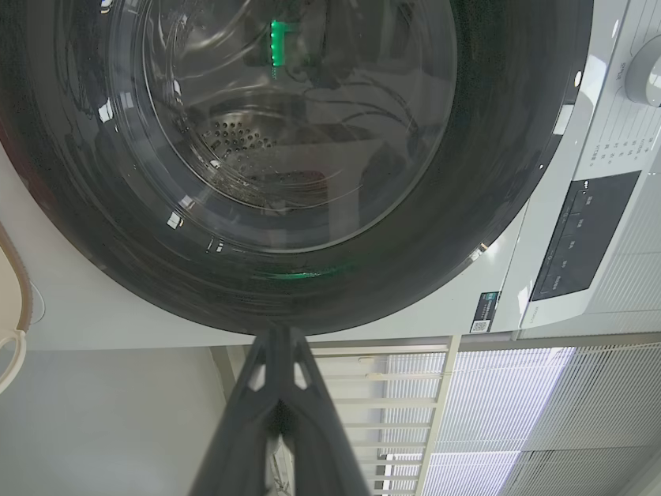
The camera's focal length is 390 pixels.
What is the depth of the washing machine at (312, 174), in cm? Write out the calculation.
Physical size ~ 63.7 cm
Endpoints: (18, 174), (645, 174)
Apparent size = 645 - 18 = 627 px
Depth = focal length * physical size / apparent size = 390 * 63.7 / 627 = 39.6 cm
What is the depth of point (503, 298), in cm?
48.1
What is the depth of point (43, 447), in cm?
65.5
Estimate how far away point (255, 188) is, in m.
0.426
